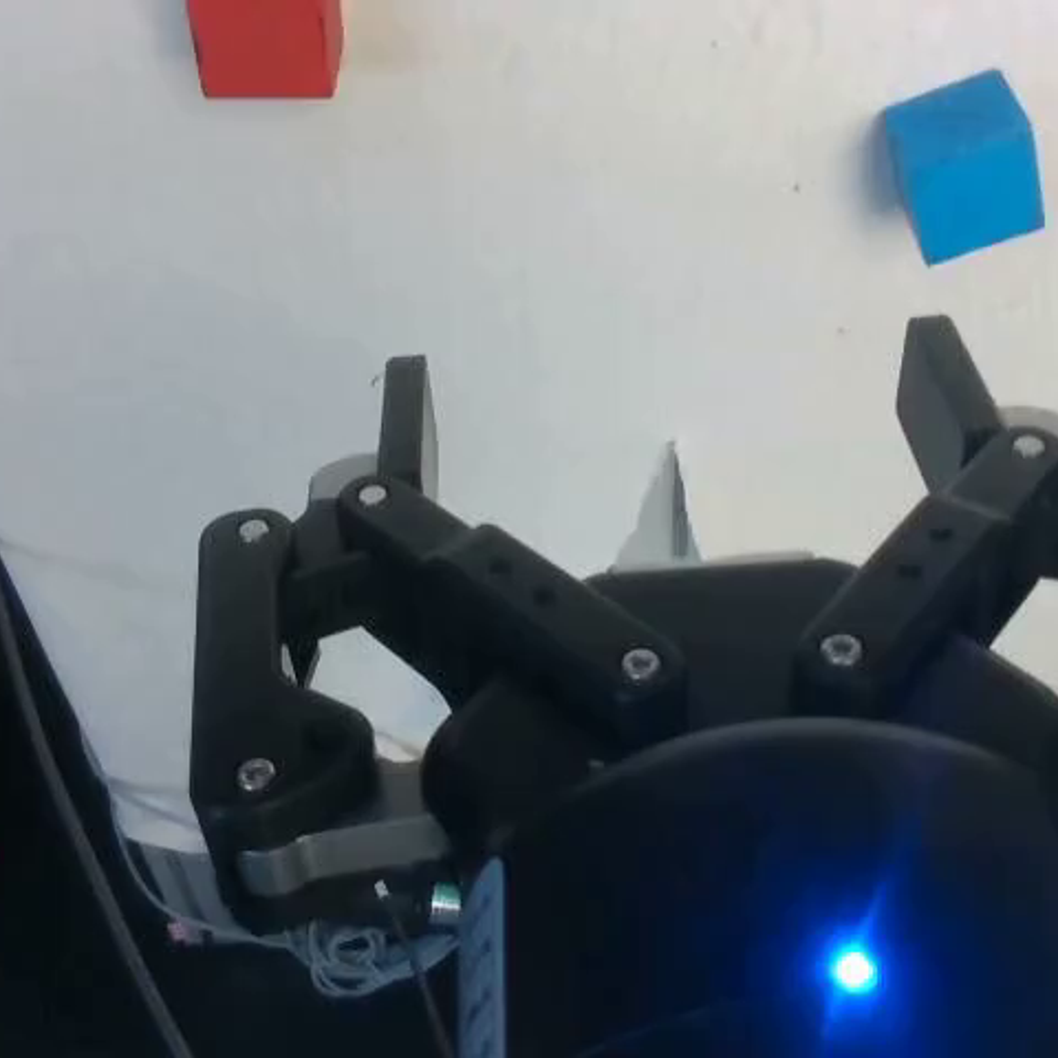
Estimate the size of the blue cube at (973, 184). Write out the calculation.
Real size ~ 6.7 cm
Endpoints: (941, 89), (994, 243)
Apparent size = sqrt((994 - 941)**2 + (243 - 89)**2) = 163 px
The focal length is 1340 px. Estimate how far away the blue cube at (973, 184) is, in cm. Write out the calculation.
Distance from the camera = focal length * real size / apparent size = 1340 * 6.7 / 163 = 55.1 cm
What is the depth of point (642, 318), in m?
0.641
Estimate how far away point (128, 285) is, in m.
0.627
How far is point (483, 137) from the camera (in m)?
0.574
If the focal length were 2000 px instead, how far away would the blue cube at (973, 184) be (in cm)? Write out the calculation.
Distance from the camera = focal length * real size / apparent size = 2000 * 6.7 / 163 = 82.2 cm
